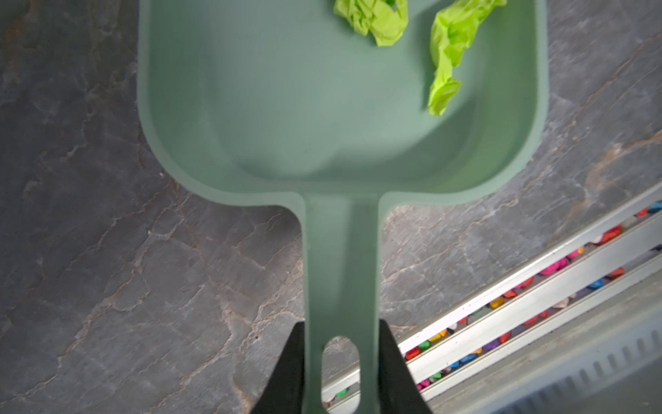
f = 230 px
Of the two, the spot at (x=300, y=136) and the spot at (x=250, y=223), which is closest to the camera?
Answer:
The nearer one is the spot at (x=300, y=136).
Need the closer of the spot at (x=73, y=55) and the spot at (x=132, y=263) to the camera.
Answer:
The spot at (x=73, y=55) is in front.
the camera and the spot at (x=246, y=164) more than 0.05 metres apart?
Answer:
Yep
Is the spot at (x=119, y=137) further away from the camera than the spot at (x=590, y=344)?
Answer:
Nope
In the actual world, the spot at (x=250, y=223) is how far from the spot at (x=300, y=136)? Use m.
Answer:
Around 0.057 metres, point to point.
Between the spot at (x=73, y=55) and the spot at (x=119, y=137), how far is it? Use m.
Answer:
roughly 0.037 metres
